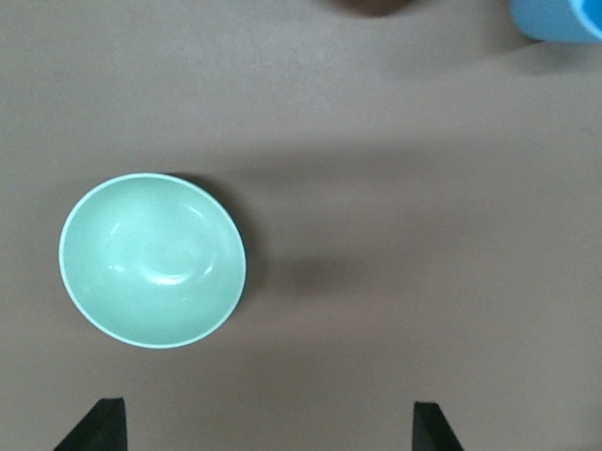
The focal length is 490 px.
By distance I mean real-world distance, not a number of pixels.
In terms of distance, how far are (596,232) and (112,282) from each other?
404 mm

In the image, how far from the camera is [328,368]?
0.440m

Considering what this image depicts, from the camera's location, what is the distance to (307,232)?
0.407 metres

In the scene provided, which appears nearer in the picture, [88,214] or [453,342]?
[88,214]

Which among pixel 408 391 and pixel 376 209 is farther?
pixel 408 391

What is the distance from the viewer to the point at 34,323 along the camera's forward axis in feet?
1.392

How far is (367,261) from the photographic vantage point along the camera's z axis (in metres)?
0.413

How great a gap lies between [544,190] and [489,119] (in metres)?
0.078

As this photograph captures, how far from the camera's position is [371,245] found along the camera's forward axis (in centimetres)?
41.0

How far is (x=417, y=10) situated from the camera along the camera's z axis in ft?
1.190

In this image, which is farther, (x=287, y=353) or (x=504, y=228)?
(x=287, y=353)

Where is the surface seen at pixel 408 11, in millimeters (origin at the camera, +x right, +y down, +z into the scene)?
(80, -159, 363)

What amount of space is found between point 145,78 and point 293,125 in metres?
0.117

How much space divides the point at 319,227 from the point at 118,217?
160mm

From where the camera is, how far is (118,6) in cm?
35.9

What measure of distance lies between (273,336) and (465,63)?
275 millimetres

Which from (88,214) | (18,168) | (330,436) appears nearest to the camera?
(88,214)

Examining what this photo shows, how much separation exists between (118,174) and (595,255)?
40.6 cm

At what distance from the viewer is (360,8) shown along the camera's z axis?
14.25 inches

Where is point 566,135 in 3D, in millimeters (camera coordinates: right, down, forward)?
(213, -72, 388)

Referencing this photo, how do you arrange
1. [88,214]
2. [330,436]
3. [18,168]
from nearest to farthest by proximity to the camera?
[88,214], [18,168], [330,436]

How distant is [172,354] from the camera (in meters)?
0.435

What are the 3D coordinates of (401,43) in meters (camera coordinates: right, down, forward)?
(0.076, -0.137, 0.369)
